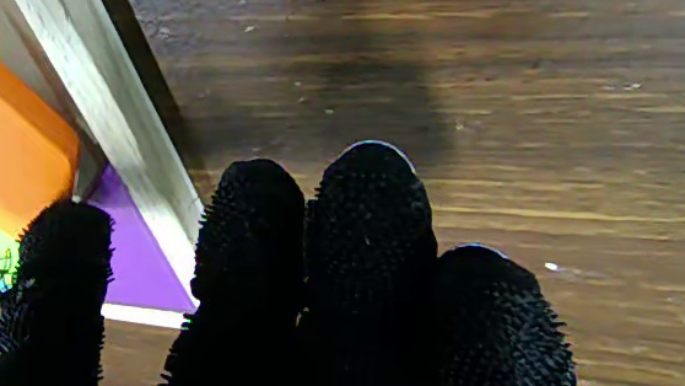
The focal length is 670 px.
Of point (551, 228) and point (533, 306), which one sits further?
point (551, 228)

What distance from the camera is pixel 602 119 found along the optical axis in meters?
0.131

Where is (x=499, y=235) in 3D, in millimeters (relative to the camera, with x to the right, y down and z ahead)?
(32, 9, 162)

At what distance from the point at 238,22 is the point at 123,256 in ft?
0.278

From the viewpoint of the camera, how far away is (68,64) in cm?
12.6

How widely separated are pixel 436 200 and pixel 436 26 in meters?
0.047

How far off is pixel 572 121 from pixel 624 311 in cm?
6.3

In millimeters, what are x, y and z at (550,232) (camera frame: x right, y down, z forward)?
(41, 8, 158)

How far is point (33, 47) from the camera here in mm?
124

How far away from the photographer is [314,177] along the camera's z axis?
0.156 metres

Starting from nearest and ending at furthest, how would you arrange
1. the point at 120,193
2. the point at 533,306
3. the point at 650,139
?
the point at 533,306, the point at 650,139, the point at 120,193

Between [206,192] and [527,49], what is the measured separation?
8.2 cm

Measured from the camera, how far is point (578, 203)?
14.9 centimetres

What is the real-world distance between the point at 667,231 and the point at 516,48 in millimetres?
55

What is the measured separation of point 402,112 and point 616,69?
0.035 metres

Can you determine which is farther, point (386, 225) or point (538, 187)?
point (538, 187)

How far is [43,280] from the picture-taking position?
135mm

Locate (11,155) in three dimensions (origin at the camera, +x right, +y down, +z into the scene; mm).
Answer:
(-75, -8, 141)

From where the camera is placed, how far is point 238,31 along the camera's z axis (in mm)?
125

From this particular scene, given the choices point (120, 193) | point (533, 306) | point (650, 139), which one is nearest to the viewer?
point (533, 306)

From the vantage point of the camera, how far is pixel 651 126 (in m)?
0.131

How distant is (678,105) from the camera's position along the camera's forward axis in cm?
12.7

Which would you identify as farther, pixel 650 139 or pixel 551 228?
pixel 551 228
